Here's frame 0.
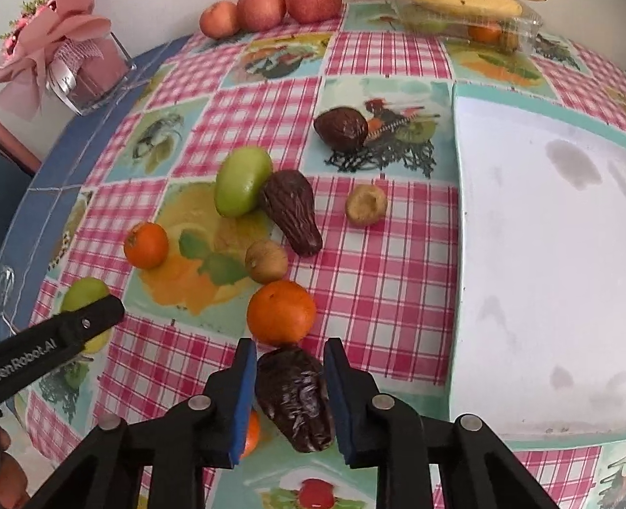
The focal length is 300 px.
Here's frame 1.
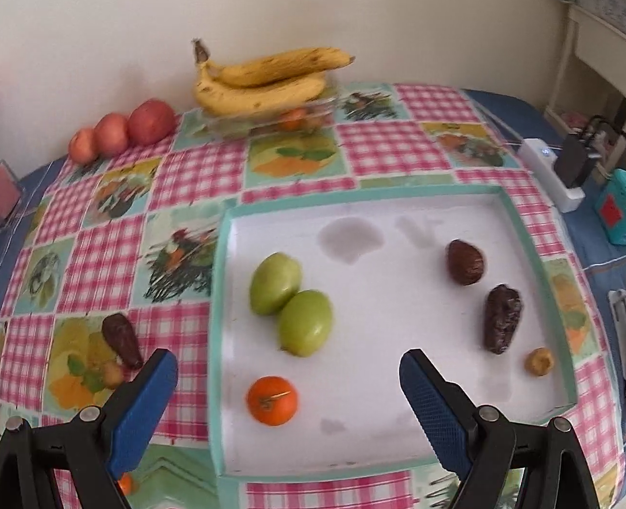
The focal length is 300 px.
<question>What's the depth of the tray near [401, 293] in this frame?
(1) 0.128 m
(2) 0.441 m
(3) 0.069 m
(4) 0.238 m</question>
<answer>(4) 0.238 m</answer>
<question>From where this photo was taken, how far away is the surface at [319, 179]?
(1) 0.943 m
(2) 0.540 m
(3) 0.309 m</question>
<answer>(3) 0.309 m</answer>
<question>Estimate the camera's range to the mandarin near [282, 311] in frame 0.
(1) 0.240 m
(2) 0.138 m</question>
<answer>(2) 0.138 m</answer>
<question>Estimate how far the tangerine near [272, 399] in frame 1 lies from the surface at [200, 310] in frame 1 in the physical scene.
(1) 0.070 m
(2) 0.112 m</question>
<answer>(2) 0.112 m</answer>
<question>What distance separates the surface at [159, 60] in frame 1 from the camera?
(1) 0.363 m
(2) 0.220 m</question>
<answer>(1) 0.363 m</answer>
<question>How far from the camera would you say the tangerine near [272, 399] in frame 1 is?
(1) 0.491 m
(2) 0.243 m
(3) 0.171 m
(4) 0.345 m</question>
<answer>(3) 0.171 m</answer>
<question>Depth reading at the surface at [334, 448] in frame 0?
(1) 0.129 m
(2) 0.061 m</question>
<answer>(1) 0.129 m</answer>
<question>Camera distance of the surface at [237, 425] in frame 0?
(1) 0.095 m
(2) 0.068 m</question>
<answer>(2) 0.068 m</answer>
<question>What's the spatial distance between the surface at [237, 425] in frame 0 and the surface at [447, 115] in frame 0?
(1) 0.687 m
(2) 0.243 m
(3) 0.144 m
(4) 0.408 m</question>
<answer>(2) 0.243 m</answer>
